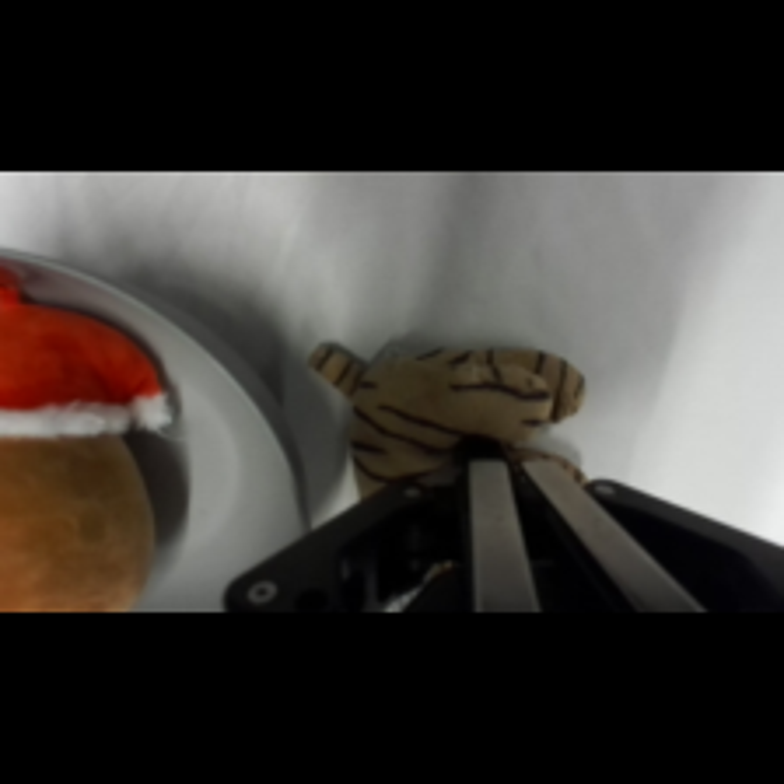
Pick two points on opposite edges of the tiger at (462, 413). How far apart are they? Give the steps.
Physical size ≈ 9.0 cm
Opposite edges: (350, 419), (578, 408)
Size in pixels = √((578 − 350)² + (419 − 408)²) = 228 px
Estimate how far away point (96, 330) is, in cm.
15.1
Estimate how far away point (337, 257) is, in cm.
16.6
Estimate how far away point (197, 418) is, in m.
0.180
